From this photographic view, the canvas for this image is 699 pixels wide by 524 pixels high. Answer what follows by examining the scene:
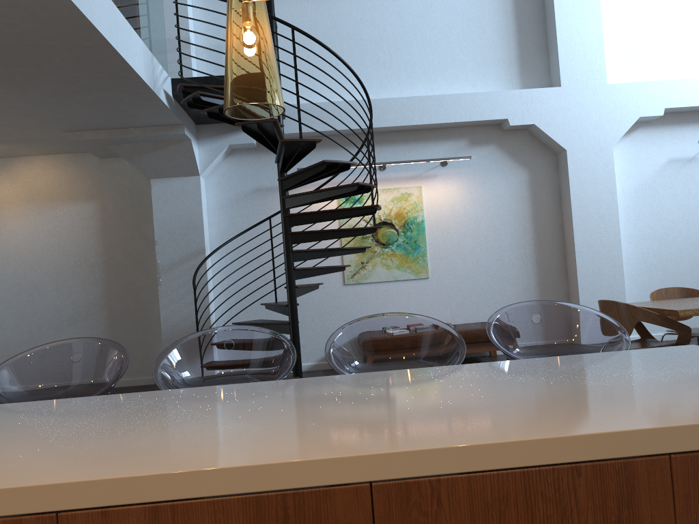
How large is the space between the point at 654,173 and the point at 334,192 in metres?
4.72

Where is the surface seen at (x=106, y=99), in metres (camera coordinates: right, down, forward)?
(-2.27, -1.51, 5.65)

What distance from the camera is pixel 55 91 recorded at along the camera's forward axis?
5303 mm

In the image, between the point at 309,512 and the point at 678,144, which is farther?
the point at 678,144

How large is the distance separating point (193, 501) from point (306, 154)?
4.84m

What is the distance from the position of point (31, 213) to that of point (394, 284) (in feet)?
15.4

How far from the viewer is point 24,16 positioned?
3863 mm

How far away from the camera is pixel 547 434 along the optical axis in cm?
113

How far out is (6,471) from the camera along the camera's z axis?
3.83 feet

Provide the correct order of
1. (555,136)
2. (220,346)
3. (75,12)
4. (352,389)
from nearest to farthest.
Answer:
(352,389)
(220,346)
(75,12)
(555,136)

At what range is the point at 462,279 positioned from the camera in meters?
7.85

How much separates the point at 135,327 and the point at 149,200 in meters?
1.63

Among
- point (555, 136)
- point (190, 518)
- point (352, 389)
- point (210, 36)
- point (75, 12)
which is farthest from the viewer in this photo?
point (555, 136)

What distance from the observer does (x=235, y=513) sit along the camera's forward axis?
109 cm

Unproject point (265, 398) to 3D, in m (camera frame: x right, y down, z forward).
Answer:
(-0.23, 0.38, 1.69)

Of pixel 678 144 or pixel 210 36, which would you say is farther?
pixel 678 144

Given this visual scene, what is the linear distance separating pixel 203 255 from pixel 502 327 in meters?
5.51

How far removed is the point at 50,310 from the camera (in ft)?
24.9

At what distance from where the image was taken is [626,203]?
7977mm

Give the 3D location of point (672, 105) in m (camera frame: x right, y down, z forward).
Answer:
(4.13, -2.00, 7.73)

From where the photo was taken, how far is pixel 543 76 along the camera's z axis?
7968mm

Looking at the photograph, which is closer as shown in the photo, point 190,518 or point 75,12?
point 190,518

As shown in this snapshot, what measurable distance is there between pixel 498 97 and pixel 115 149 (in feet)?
15.4
